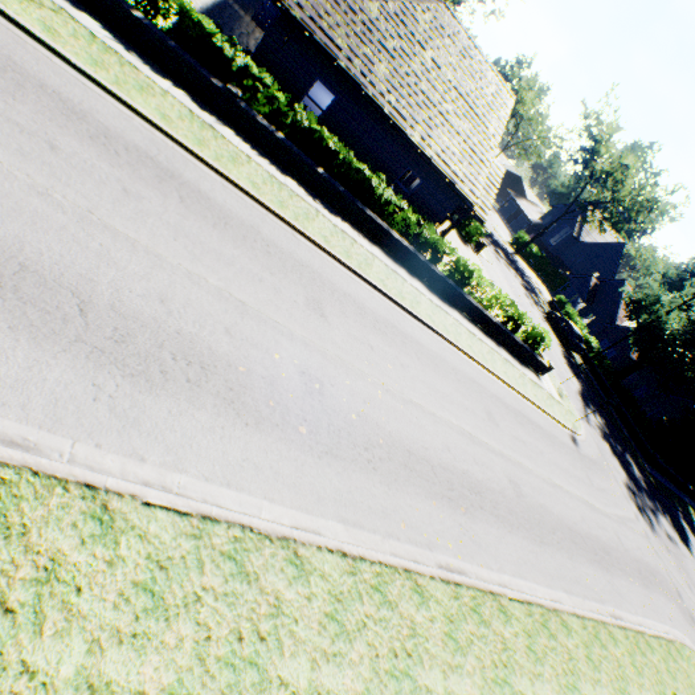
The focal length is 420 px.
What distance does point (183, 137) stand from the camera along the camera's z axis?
1107 centimetres

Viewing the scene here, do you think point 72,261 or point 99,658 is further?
point 72,261

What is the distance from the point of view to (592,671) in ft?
32.5

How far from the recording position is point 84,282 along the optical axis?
6688mm

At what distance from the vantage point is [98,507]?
16.5ft

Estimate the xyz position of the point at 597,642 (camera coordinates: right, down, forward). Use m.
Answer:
(6.46, 7.56, 10.83)

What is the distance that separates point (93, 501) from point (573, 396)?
2814 cm

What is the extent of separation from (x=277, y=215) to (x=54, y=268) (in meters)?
6.83

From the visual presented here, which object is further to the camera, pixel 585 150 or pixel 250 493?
pixel 585 150

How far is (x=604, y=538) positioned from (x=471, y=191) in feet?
50.2

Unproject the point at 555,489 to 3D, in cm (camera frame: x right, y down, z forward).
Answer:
(761, 513, 1520)

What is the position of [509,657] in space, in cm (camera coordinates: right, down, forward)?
(313, 593, 823)

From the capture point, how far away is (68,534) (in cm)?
472

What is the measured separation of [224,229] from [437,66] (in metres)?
13.8

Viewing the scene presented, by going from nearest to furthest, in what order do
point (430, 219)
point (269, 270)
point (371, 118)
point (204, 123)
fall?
point (269, 270) < point (204, 123) < point (371, 118) < point (430, 219)

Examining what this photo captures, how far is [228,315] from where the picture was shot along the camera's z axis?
8482mm

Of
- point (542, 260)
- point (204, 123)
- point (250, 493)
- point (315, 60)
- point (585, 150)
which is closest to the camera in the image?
point (250, 493)

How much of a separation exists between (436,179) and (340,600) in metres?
16.8

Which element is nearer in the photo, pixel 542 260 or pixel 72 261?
pixel 72 261

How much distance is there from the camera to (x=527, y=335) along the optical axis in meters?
22.0

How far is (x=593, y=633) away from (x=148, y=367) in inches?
495

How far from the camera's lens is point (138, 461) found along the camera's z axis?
5.75m

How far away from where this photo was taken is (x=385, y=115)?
16.3 meters
